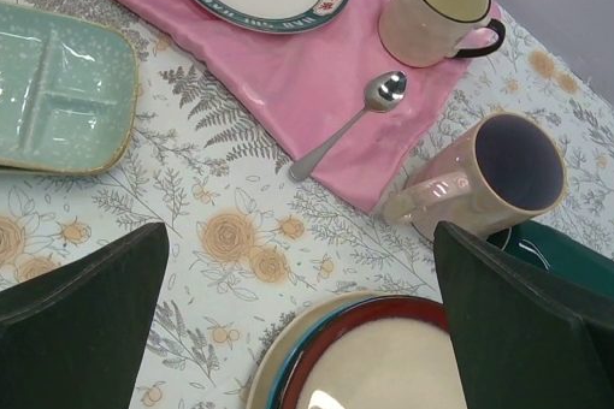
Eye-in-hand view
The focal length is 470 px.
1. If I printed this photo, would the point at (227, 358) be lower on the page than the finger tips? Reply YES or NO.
YES
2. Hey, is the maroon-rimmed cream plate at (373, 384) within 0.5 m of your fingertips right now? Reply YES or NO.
YES
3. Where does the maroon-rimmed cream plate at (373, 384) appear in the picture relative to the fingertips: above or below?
below
